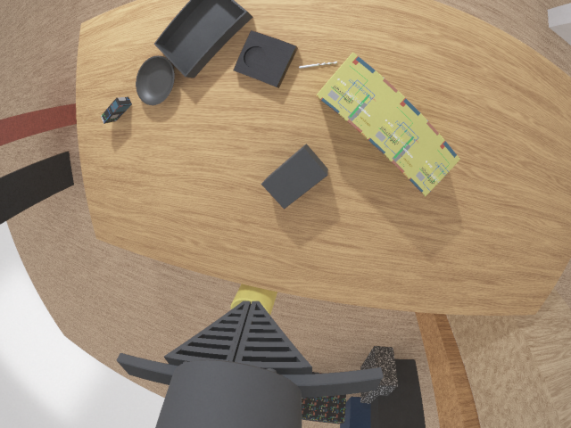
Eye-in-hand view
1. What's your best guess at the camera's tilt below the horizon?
Approx. 63°
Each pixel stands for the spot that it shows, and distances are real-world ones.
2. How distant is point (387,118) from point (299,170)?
Approx. 139 mm
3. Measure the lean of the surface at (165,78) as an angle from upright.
Approx. 89°
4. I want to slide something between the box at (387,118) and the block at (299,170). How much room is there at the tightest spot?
Approx. 65 mm
